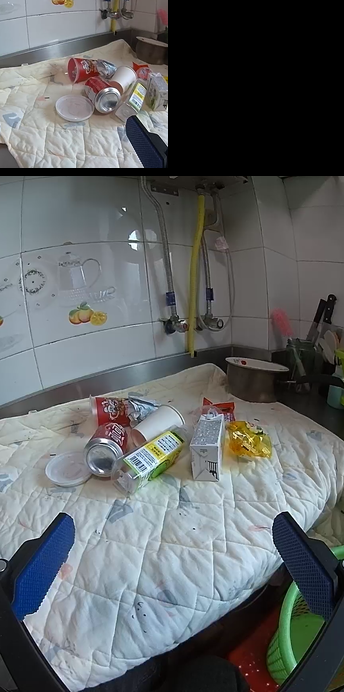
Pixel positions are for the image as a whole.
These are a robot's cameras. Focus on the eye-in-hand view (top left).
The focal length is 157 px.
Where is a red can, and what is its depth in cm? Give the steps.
Pixel: (103, 95)
Edges: (94, 104), (108, 83)
Size in the image = sqrt((108 - 94)^2 + (104 - 83)^2) = 25 px
Physical size ≈ 5.8 cm
Distance from the camera = focal length * physical size / size in the image = 157 * 5.8 / 25 = 36.4 cm
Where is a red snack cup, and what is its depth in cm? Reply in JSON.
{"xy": [81, 69], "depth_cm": 47.8}
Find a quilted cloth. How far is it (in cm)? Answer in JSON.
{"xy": [74, 152], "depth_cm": 27.3}
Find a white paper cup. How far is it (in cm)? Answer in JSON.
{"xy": [123, 77], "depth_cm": 42.7}
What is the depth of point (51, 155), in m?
0.267
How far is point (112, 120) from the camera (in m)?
0.348
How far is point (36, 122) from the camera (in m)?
0.350
